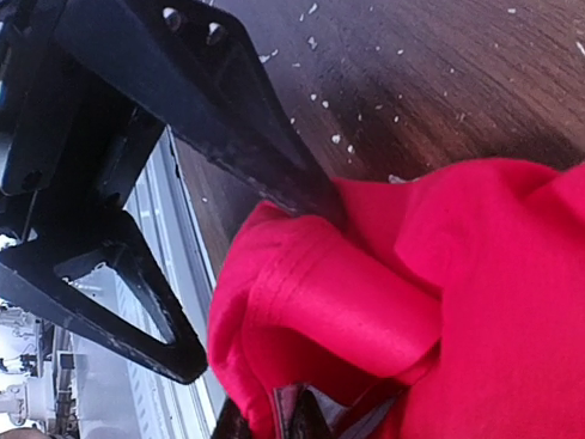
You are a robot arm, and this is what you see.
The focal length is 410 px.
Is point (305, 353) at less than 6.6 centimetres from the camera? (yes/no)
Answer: No.
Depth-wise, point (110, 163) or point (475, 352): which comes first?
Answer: point (475, 352)
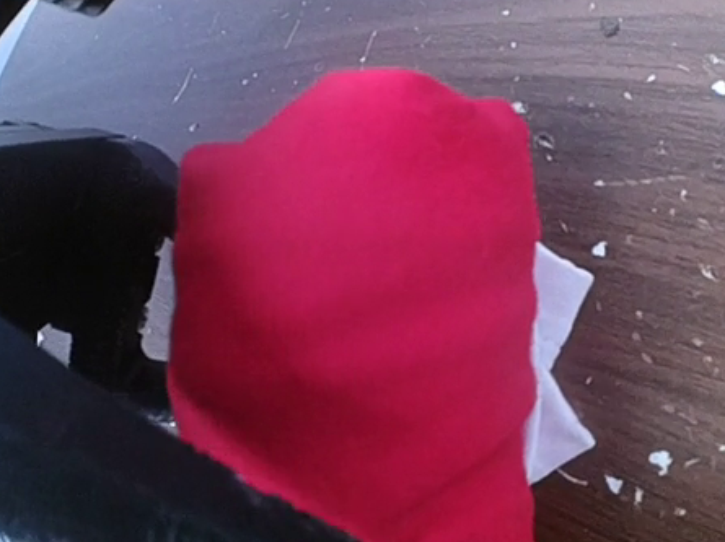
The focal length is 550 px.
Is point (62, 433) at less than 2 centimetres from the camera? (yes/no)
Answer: No.
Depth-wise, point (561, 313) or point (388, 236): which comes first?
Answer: point (388, 236)
